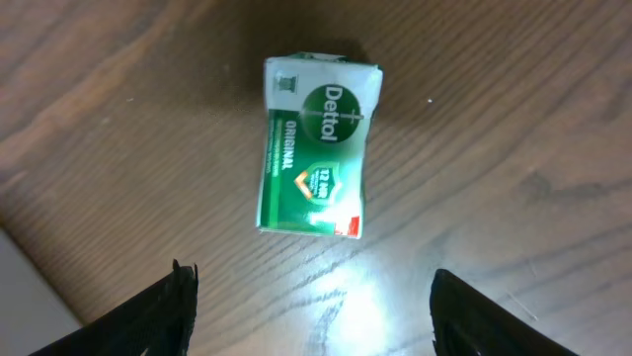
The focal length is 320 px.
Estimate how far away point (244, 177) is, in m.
0.19
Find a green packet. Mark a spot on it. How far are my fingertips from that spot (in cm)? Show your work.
Where the fingertips would meet: pixel (312, 294), depth ≈ 9.5 cm
Green packet: pixel (323, 87), depth ≈ 14.9 cm
Ahead = object depth - fingertip depth = 14.9 - 9.5 = 5.4 cm
Right of the fingertips ≈ 0.5 cm
Down from the fingertips ≈ -7.6 cm
Total distance = sqrt(ahead^2 + right^2 + down^2) = sqrt(5.4^2 + 0.5^2 + (-7.6)^2) = 9.3 cm
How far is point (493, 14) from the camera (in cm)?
16.5
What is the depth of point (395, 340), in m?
0.20
